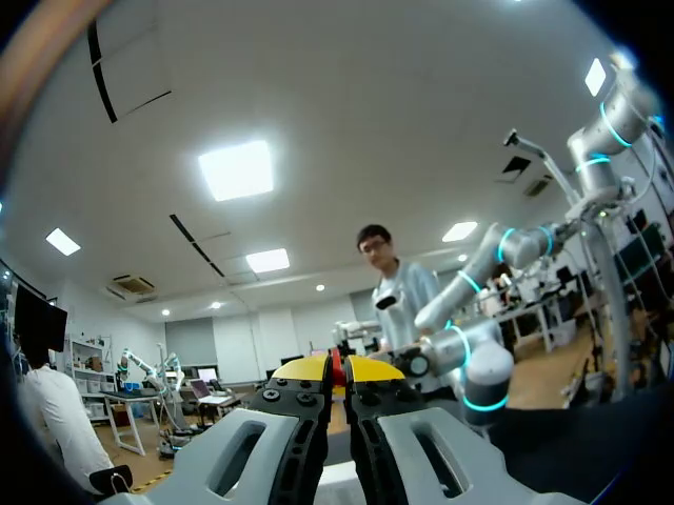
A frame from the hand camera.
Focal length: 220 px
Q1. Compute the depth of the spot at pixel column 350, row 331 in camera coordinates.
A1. About 6.9 ft.

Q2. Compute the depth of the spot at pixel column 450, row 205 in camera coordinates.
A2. About 10.3 ft.

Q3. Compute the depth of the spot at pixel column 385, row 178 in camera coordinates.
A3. About 7.7 ft.

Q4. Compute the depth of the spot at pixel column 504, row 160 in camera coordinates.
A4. About 7.6 ft.

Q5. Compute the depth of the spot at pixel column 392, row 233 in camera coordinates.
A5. About 11.6 ft.

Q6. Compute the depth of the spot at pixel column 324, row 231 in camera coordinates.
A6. About 10.0 ft.

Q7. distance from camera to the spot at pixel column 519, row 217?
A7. About 14.1 ft.

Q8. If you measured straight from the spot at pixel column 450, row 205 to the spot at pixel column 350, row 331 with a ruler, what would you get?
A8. About 8.1 ft.

